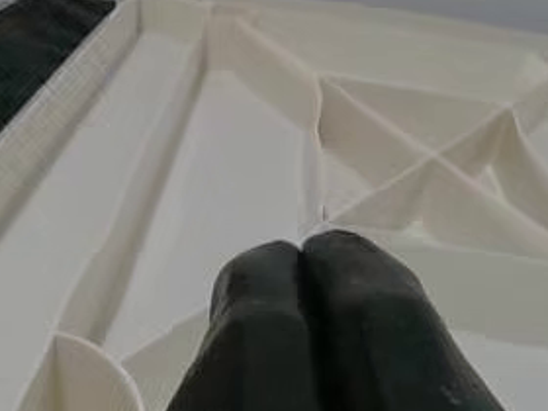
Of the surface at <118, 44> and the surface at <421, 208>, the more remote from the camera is the surface at <118, 44>.
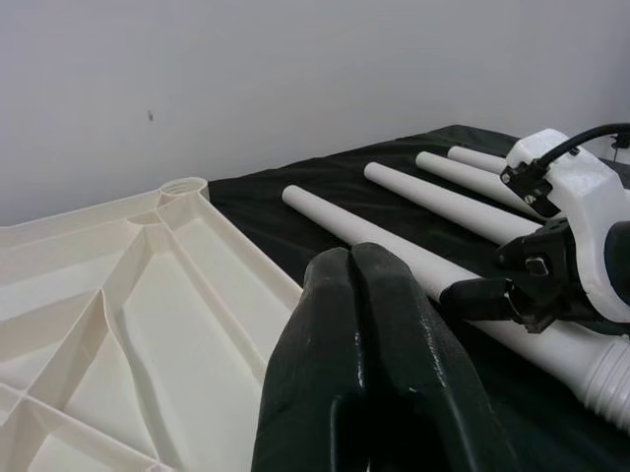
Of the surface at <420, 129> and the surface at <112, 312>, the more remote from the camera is the surface at <420, 129>.
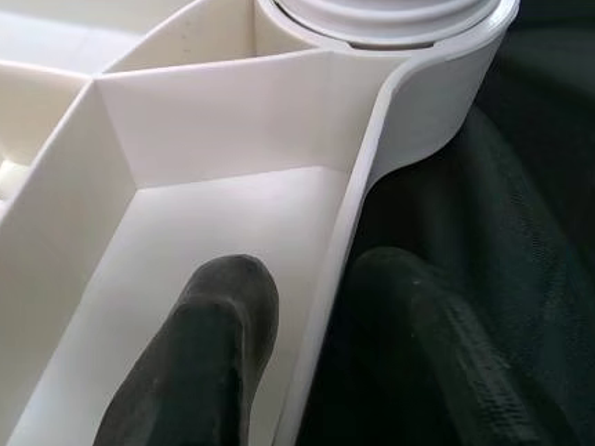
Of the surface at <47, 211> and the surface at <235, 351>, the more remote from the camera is the surface at <47, 211>.
